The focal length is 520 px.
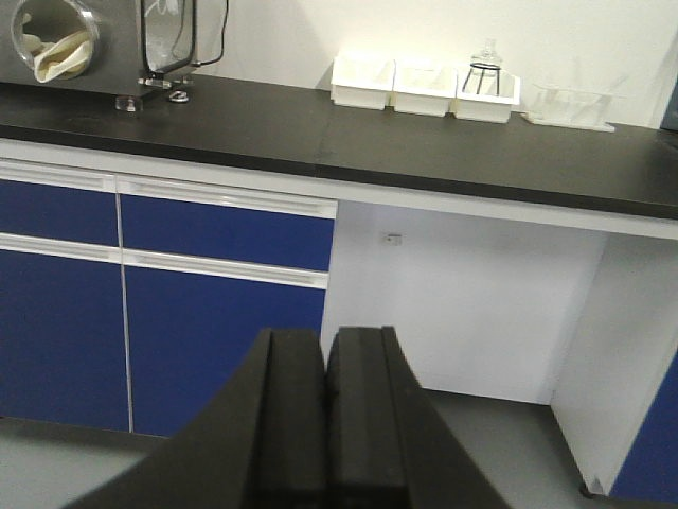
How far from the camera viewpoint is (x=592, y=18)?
1411 mm

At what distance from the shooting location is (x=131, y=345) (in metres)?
1.07

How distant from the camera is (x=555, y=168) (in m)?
0.99

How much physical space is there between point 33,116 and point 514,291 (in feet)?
3.76

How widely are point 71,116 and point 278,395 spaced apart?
1.03 metres

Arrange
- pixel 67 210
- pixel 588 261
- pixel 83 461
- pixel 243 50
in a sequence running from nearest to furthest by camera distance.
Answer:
pixel 67 210, pixel 83 461, pixel 588 261, pixel 243 50

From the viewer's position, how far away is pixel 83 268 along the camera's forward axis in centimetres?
100.1

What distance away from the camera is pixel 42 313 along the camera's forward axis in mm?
1050

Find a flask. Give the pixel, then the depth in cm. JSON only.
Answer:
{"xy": [486, 72], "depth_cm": 132.3}

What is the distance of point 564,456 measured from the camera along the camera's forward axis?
4.464 ft

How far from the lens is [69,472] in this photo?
3.837 feet

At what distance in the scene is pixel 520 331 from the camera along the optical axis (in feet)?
4.60

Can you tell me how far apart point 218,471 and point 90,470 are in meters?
1.32

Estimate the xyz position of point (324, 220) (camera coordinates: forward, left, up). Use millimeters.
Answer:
(928, 2, 21)

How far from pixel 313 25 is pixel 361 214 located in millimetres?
568

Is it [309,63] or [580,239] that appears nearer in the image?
[580,239]

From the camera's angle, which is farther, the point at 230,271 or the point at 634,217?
the point at 230,271

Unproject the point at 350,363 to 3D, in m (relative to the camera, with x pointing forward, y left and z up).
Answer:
(0.097, -0.004, -0.024)
